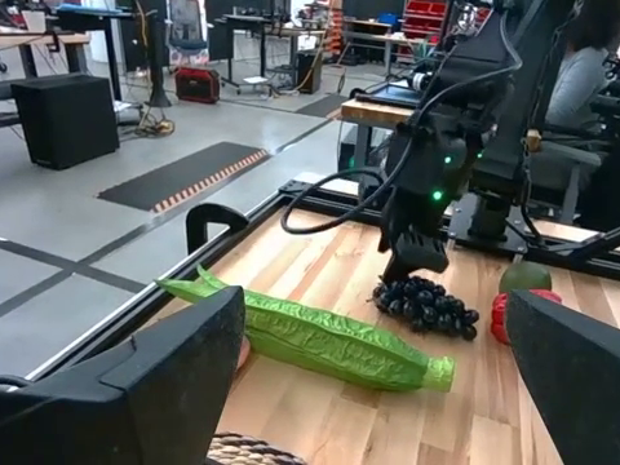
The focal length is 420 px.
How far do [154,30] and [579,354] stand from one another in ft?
15.371

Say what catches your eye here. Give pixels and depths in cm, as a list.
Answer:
- black cabinet (66,119): 295.5 cm
- dark floor mat (182,175): 307.0 cm

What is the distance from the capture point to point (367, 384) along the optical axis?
0.404 m

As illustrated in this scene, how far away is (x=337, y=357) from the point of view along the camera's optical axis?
0.403 m

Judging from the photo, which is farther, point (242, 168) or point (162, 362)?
point (242, 168)

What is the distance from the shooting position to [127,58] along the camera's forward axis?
4.130 meters

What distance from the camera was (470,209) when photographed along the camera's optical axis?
0.724m

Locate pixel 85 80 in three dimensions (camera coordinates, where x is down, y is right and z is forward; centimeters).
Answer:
(-106.7, -156.5, 307.2)

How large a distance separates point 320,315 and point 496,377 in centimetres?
19.9

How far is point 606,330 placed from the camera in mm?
76

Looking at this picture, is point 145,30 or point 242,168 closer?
point 242,168

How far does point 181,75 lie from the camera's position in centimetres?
482.5

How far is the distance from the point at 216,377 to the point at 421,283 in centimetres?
43.8

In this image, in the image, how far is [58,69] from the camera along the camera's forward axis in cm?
359.3

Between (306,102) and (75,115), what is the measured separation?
9.121ft

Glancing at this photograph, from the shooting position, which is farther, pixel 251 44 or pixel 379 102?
pixel 251 44

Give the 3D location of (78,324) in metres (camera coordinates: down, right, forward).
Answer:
(0.358, -0.892, 1.688)

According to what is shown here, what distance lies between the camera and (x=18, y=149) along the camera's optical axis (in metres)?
3.328
